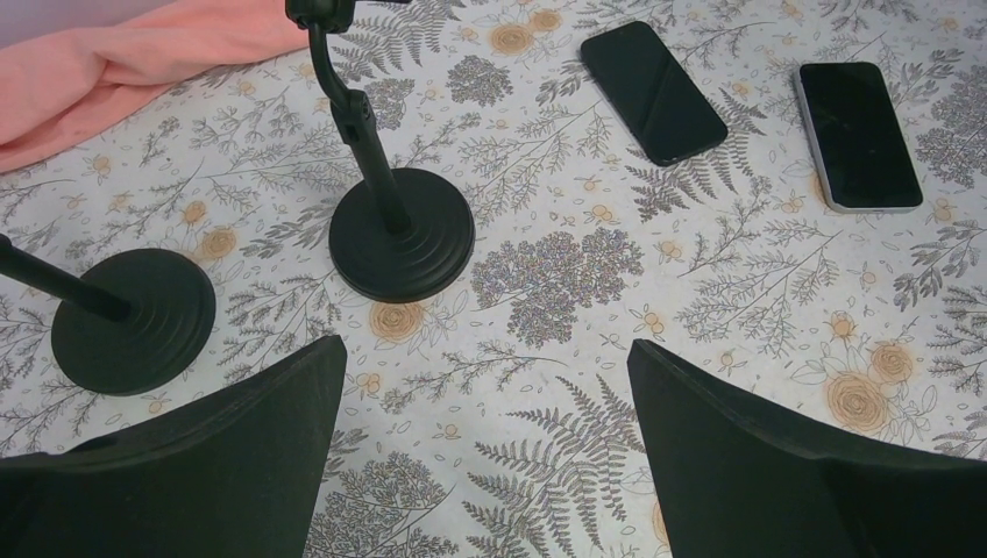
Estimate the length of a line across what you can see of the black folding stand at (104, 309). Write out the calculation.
Actual span ≈ 10.0 cm
Edges: (97, 391), (109, 259)
Span in pixels = √((109 − 97)² + (391 − 259)²) = 133 px
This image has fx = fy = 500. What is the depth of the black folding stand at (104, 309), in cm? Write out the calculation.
Distance from the camera = focal length × actual span ÷ span in pixels = 500 × 10.0 ÷ 133 = 37.6 cm
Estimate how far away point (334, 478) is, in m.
0.33
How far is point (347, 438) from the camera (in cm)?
33.9
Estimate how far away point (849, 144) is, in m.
0.41
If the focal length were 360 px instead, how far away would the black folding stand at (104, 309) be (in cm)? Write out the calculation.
Distance from the camera = focal length × actual span ÷ span in pixels = 360 × 10.0 ÷ 133 = 27.1 cm
